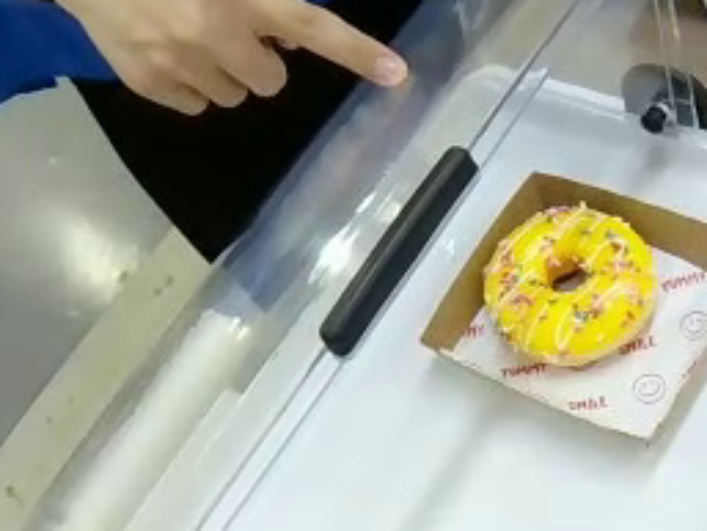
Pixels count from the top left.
If a crop mistakenly cut the yellow donut out of the photo, which half was kept, left or right?
Answer: left
Turning the photo upside down by flipping it top to bottom, on which side would the yellow donut appear, left or right?
Answer: right
